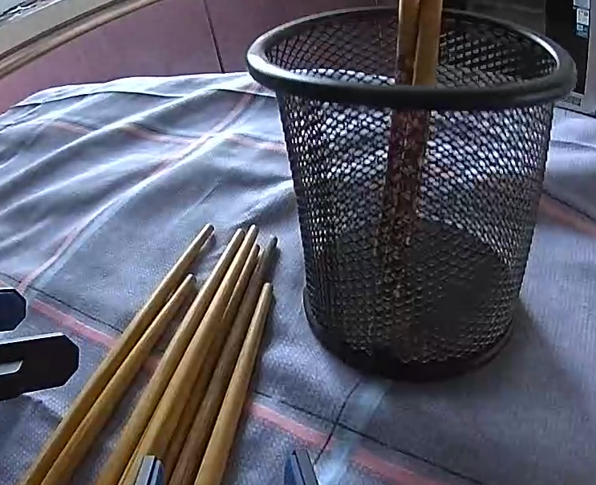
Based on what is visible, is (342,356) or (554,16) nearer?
(342,356)

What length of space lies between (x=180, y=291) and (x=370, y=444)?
9.8 centimetres

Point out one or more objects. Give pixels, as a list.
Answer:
- black mesh basket (410, 211)

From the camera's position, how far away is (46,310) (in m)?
0.198

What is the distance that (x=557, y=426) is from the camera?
13.1 cm

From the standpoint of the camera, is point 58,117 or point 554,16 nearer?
point 58,117

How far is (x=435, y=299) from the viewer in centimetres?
13.4

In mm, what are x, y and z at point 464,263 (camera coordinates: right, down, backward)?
(44, 4, -127)

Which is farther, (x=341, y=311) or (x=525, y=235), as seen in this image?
(x=341, y=311)

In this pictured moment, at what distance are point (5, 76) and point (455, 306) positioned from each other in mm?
722

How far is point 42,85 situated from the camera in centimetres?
67.7

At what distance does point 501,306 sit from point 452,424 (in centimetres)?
3.9

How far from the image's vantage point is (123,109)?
36.3 cm

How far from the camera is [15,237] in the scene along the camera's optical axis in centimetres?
25.0

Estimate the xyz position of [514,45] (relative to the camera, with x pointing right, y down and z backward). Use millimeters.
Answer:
(70, -66, -139)

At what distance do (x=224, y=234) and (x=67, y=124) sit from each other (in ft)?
0.726

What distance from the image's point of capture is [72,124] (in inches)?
14.10

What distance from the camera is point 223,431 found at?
5.47 inches
